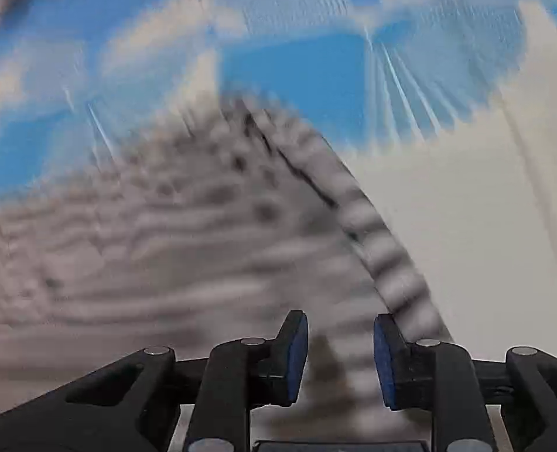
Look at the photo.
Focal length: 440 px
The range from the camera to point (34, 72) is 49 cm.
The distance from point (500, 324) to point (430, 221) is 7 cm.
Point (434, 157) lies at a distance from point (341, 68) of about 11 cm.
